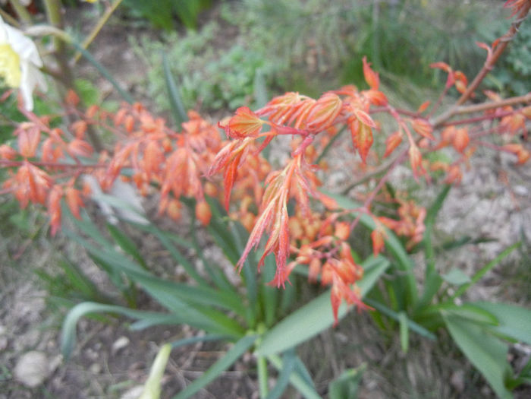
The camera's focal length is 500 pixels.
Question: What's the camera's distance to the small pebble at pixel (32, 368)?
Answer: About 60 cm

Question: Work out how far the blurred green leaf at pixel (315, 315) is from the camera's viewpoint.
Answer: About 47 cm

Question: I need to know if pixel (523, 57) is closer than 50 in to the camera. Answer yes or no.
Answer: Yes

